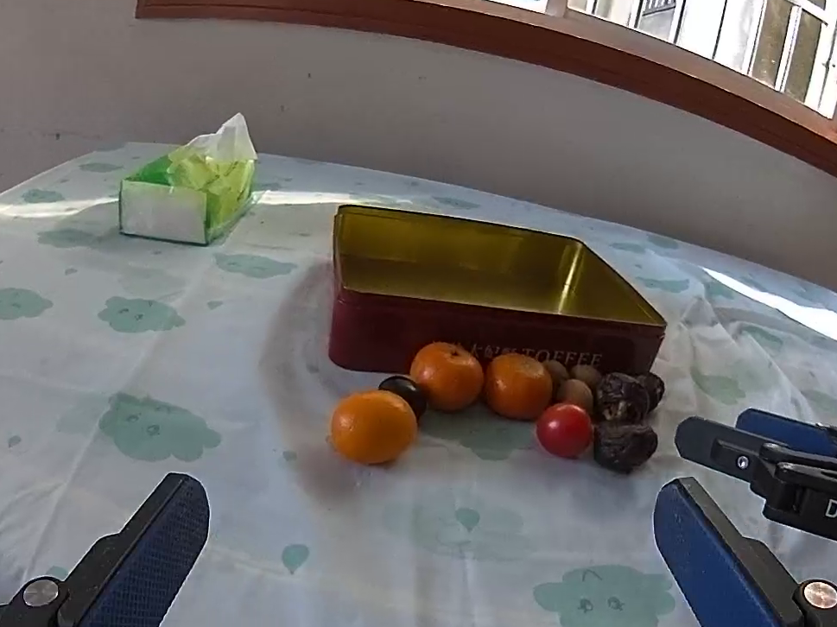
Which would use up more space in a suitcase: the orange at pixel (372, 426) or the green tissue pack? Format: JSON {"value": "the green tissue pack"}
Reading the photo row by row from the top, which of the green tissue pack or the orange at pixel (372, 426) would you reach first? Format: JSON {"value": "the green tissue pack"}
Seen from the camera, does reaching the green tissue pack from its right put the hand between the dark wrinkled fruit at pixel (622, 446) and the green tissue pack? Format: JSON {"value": "yes"}
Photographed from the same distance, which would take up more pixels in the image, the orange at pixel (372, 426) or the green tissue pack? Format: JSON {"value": "the green tissue pack"}
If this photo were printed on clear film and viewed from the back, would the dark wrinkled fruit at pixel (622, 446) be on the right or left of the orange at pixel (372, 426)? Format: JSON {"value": "left"}
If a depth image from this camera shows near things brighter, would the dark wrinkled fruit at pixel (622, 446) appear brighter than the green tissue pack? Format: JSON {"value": "yes"}
